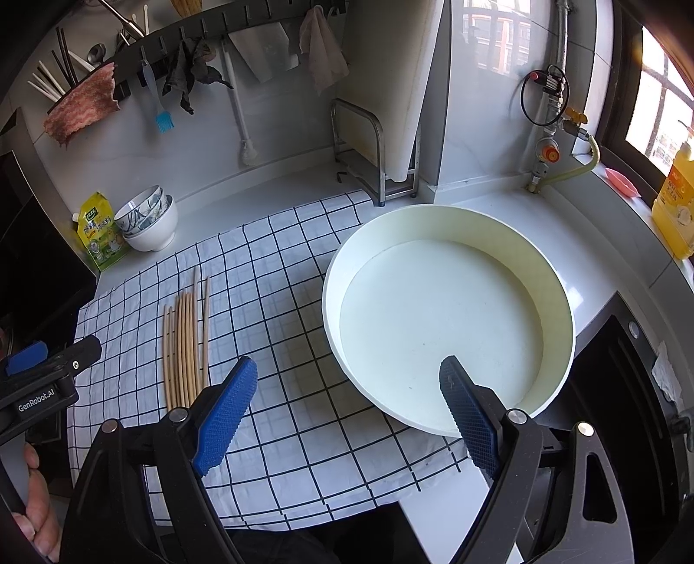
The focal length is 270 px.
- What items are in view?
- Basin, chopsticks, bowls, checked cloth, yellow pouch, cutting board, hanging utensils, yellow bottle
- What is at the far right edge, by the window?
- A yellow pump bottle
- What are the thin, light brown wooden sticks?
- Chopsticks
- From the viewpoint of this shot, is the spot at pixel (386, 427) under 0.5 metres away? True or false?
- true
